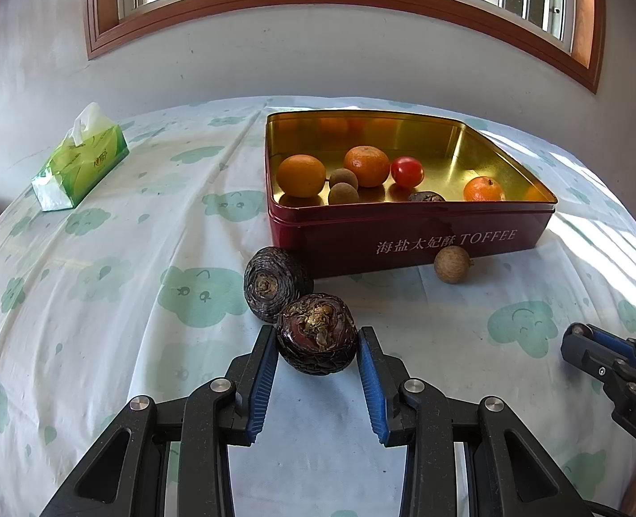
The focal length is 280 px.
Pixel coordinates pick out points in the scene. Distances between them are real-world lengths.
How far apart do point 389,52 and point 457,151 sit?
0.389 meters

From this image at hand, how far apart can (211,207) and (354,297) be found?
0.463 ft

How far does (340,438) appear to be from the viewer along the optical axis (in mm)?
103

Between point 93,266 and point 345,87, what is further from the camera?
point 345,87

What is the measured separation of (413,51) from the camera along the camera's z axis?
0.476 meters

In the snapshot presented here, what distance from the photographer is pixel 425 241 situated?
0.525ft

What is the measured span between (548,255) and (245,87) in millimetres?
684

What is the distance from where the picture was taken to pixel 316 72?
53.7 cm

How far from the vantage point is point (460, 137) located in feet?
0.926

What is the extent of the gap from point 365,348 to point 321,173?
0.148 meters

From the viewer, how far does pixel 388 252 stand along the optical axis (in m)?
0.162

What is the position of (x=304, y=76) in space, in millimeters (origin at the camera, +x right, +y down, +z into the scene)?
(-31, -429, 544)

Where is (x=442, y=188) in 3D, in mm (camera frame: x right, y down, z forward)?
(125, -70, 248)

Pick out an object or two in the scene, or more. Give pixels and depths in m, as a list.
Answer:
- toffee tin [404,236]: 0.154 m
- wrinkly dark fruit [316,340]: 0.106 m

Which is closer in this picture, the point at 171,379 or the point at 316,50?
the point at 171,379

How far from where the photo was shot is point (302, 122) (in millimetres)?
258

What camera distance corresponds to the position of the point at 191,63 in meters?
0.507

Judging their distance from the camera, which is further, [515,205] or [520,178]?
[520,178]
